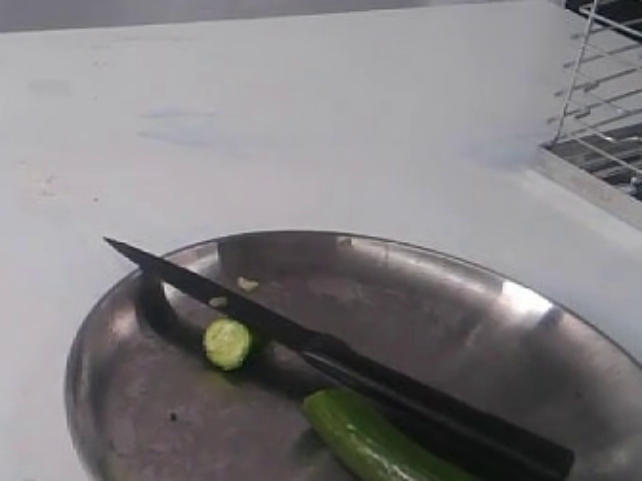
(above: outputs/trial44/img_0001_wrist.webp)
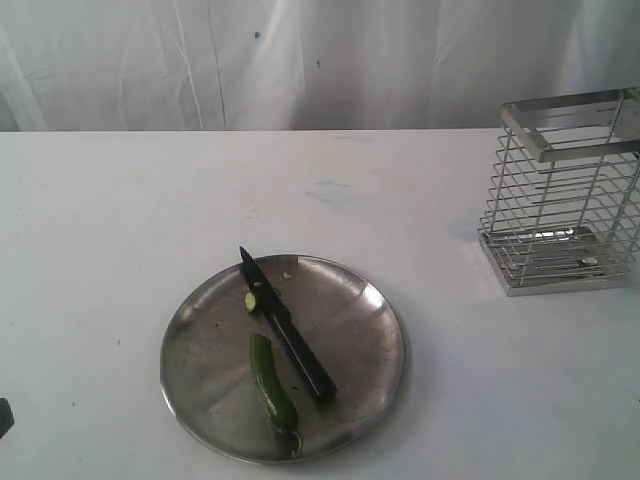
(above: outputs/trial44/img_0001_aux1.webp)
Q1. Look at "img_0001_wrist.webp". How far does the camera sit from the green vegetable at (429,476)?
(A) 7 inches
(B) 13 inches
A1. (B)

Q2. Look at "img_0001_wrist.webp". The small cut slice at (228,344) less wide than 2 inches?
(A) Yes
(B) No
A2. (A)

